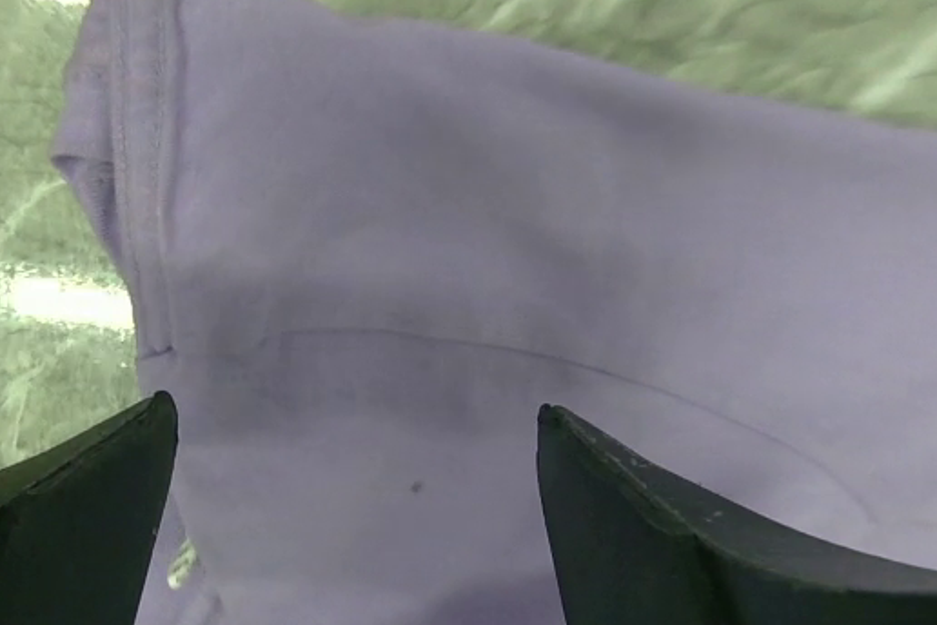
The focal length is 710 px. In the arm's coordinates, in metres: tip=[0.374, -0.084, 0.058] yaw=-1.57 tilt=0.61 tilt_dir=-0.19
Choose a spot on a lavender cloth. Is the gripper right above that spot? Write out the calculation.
Lavender cloth: pixel (391, 237)
Where the gripper would land: (340, 350)
Gap right in the image ~ 0.014 m
Gap up in the image ~ 0.031 m
Image right, in the arm's axes = (cos(yaw), sin(yaw)) = (cos(-1.57), sin(-1.57)) = (0.001, -1.000)
Image up, in the arm's axes = (-sin(yaw), cos(yaw)) = (1.000, 0.001)
Move = gap right * image right + gap up * image up = 0.014 * (0.001, -1.000) + 0.031 * (1.000, 0.001) = (0.031, -0.014) m
New position = tip + move = (0.374, -0.084) + (0.031, -0.014) = (0.405, -0.098) m
Length of the move = sqrt(0.031**2 + (-0.014)**2) = 0.034 m
Lined up (within 0.02 m)? 0.034 >= 0.02, so no
